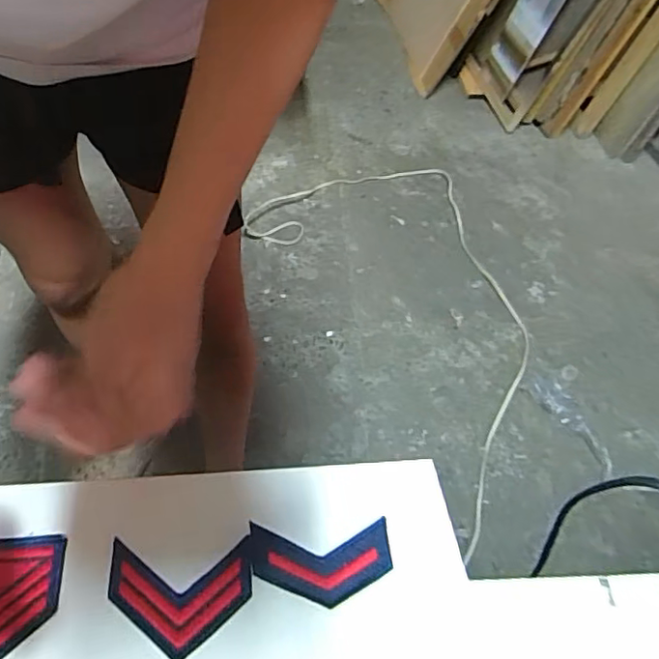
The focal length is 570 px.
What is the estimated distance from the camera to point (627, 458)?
115.4 centimetres

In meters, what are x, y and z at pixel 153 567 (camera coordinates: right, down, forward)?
(-0.084, 0.108, 0.271)

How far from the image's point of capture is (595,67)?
1.502 m

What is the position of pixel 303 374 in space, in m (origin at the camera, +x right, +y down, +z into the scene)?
(-0.060, 0.081, 1.155)

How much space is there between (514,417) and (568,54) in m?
0.947

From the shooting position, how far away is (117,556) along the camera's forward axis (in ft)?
0.886

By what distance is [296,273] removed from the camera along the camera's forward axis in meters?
1.295

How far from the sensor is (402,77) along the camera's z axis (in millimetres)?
1781

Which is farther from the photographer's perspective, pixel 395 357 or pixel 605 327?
pixel 605 327

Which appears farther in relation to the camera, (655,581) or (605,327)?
(605,327)

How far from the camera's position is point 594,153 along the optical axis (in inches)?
65.14

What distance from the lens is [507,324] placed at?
4.205 ft

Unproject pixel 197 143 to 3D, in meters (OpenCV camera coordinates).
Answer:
(-0.080, -0.113, 0.323)

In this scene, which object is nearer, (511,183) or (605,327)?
(605,327)

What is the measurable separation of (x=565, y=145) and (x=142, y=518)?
1.666 m

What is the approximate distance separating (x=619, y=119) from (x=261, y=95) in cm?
155.6

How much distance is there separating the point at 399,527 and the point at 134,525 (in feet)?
0.416

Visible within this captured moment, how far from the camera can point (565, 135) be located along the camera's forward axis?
65.58 inches

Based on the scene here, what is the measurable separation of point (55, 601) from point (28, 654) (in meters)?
0.021

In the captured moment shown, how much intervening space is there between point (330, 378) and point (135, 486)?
87.8cm

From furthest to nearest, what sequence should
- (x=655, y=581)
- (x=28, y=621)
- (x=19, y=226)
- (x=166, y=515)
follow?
(x=19, y=226) → (x=655, y=581) → (x=166, y=515) → (x=28, y=621)

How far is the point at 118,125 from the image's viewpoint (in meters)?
0.517

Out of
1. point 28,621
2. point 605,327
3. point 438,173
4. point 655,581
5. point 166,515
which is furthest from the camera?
point 438,173
